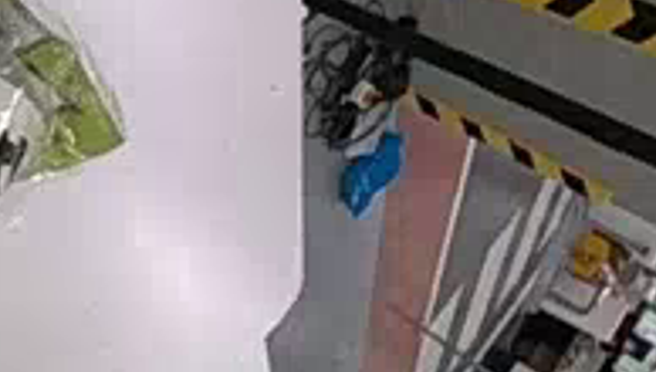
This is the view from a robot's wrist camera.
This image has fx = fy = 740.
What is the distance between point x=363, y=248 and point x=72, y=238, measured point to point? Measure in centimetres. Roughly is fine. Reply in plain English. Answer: I'd say 306 cm.
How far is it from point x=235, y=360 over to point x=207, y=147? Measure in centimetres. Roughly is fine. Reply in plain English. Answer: 30 cm or so.
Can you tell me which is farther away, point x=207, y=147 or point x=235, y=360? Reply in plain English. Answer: Point x=235, y=360 is more distant.
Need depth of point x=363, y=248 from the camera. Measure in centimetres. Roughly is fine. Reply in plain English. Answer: It's 344 cm away.
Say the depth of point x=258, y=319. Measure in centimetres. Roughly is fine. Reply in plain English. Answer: It's about 71 cm away.
